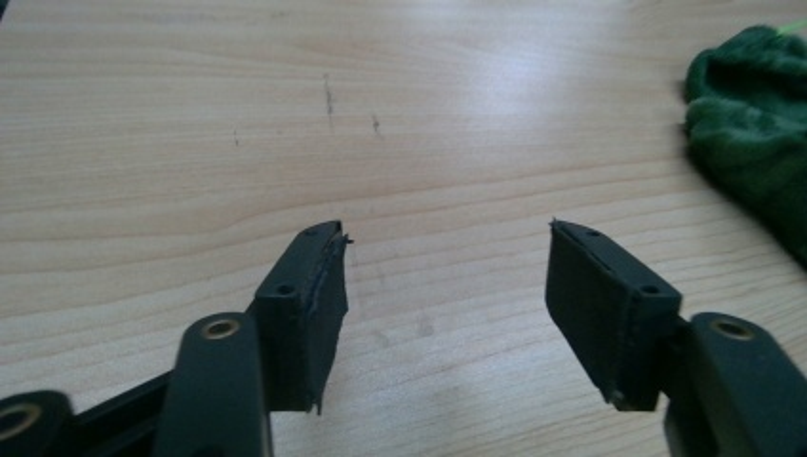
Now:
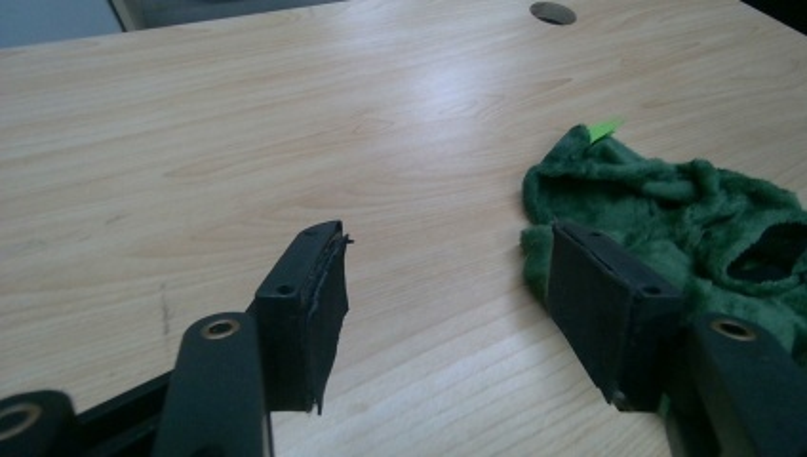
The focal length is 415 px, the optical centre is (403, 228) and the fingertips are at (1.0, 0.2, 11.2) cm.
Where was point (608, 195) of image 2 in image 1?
[781, 94]
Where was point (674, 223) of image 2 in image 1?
out of view
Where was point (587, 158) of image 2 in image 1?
[770, 49]
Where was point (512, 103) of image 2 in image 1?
[673, 8]
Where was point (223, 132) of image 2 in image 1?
out of view
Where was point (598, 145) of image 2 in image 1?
[786, 38]
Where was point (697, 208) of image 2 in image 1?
out of view
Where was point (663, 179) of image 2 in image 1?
out of view
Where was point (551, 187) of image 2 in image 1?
[715, 80]
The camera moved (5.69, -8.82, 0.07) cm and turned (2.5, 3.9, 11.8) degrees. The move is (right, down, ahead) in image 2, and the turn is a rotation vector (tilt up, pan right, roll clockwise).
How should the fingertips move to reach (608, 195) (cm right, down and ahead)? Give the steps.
Same point in image 1: (781, 94)
Lens distortion: small
With the camera's turn undone = (781, 94) rotated by (-2.5, -3.9, -11.8) degrees = (697, 54)
Shift in y = 54 - 195 = -141 px
Pixels from centre = 54 - 228 = -174 px
Depth = (focal length * move down - pixels from centre * move ahead) / shift = (415 * (-8.82) - (-174) * 0.07) / (-141) = (-3660.3 - (-12.18)) / (-141) = -3648.12 / (-141) = 25.9 cm
Right of the camera = (x - centre x) * depth / focal length = (608 - 403) * 25.9 / 415 = 12.8 cm
Down from the camera = (y - centre y) * depth / focal length = (195 - 228) * 25.9 / 415 = -2.1 cm
Offset = (right, down, depth) - fingertips = (12.8, -2.1, 25.9) - (1.0, 0.2, 11.2) = (11.8, -2.3, 14.7) cm
Would closing now pinch that exact spot? no
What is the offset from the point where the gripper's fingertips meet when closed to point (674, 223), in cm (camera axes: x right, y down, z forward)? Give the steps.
Same point in image 1: out of view, so can't triangulate
Depth by eye ~ 23.4 cm
Right of the camera = (x - centre x) * depth / focal length = (674 - 403) * 23.4 / 415 = 15.3 cm
Down from the camera = (y - centre y) * depth / focal length = (223 - 228) * 23.4 / 415 = -0.3 cm
Offset = (right, down, depth) - fingertips = (15.3, -0.3, 23.4) - (1.0, 0.2, 11.2) = (14.3, -0.5, 12.2) cm
Would closing now pinch that exact spot? no
